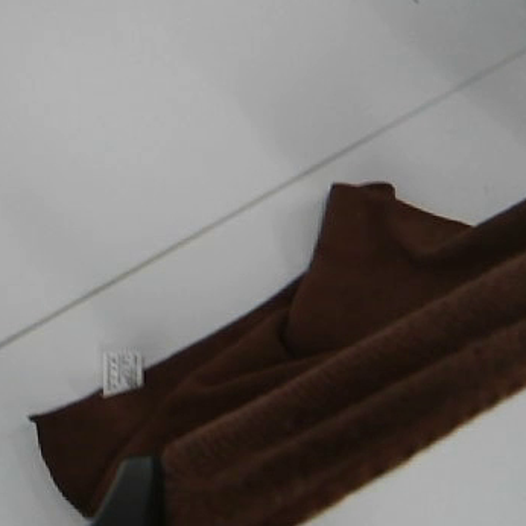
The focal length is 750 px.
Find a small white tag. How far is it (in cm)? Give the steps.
Location: (123, 362)
Opposite edges: (122, 350), (122, 391)
Size in the image = 391 - 350 = 41 px
Actual size: about 2.9 cm
Depth = focal length * actual size / size in the image = 750 * 2.9 / 41 = 53.0 cm
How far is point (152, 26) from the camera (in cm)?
63.7
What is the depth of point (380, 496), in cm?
47.8
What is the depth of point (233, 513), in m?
0.094
